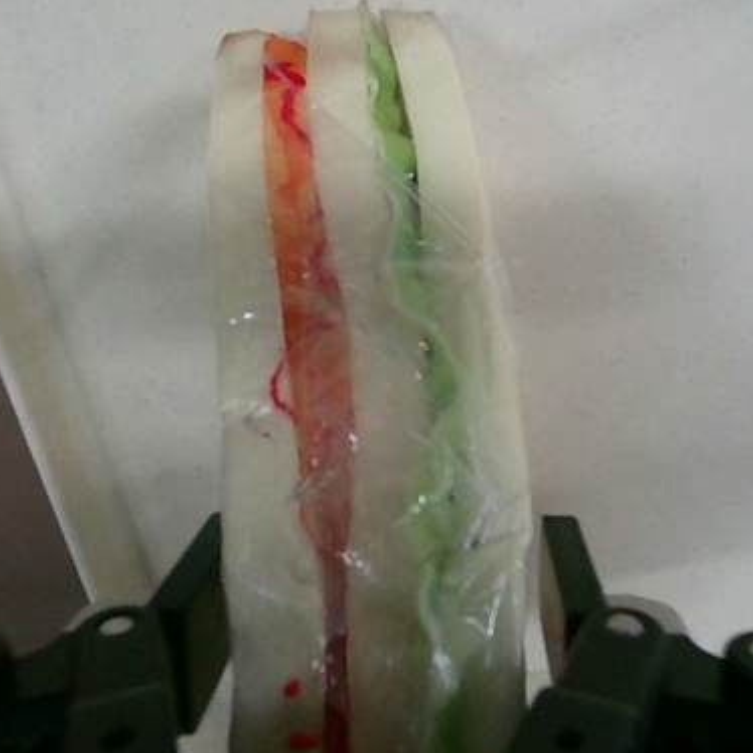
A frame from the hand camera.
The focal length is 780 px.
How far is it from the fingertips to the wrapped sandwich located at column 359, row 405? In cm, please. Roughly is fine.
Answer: 5
